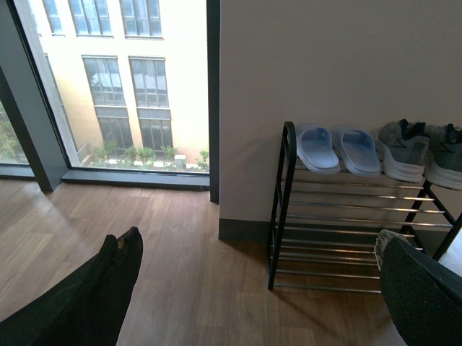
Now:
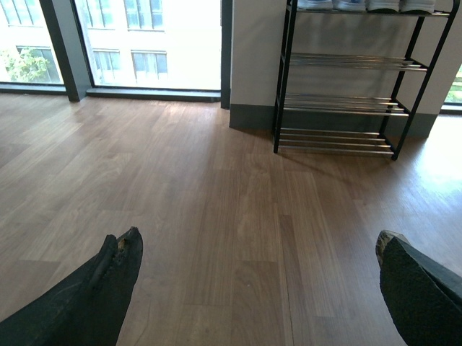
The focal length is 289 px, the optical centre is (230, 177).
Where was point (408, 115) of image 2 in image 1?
hidden
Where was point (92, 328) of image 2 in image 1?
on the gripper
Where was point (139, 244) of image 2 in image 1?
on the gripper
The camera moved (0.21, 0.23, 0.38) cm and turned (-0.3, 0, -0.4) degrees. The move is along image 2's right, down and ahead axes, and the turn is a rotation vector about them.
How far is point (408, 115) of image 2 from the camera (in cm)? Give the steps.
Same point in image 1: hidden, so can't triangulate
Depth ≈ 115.3 cm
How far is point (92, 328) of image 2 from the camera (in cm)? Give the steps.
Same point in image 1: it moves with the camera, so can't triangulate
Depth ≈ 7.1 cm
